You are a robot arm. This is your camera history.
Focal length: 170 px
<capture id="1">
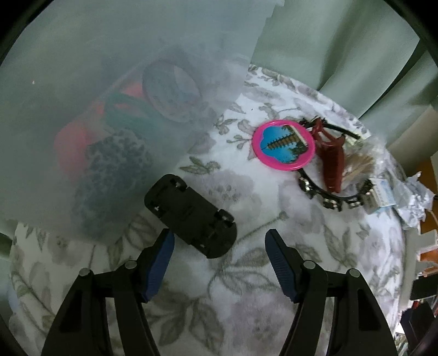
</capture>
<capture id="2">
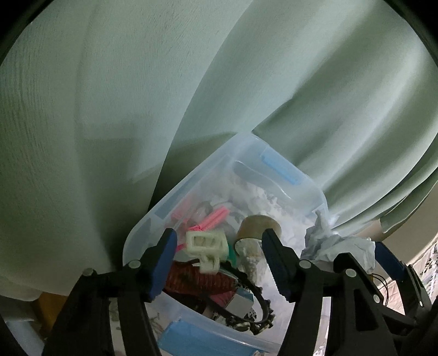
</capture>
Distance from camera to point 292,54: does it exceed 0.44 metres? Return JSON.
{"estimate": false}
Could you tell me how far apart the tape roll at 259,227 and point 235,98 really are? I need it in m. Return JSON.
{"estimate_m": 0.235}
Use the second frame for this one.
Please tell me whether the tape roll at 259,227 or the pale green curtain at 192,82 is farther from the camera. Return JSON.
{"estimate": "tape roll"}
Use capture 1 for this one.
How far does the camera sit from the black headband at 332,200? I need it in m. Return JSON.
{"estimate_m": 0.145}
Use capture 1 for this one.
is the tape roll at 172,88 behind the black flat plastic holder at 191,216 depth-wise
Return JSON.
{"estimate": false}
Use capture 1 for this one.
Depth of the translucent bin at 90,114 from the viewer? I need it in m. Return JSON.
{"estimate_m": 0.045}
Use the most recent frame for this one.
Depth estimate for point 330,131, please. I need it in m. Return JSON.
{"estimate_m": 0.291}
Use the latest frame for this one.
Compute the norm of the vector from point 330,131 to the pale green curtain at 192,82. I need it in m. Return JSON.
{"estimate_m": 0.300}
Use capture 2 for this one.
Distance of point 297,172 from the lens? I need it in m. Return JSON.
{"estimate_m": 0.298}
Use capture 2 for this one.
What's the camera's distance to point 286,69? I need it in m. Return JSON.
{"estimate_m": 0.233}
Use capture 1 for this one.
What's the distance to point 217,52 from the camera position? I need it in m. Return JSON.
{"estimate_m": 0.093}
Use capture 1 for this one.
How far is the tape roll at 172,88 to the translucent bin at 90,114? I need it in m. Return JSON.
{"estimate_m": 0.054}
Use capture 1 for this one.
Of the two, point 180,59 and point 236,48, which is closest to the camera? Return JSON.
{"estimate": "point 180,59"}
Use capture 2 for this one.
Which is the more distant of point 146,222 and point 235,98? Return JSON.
{"estimate": "point 235,98"}
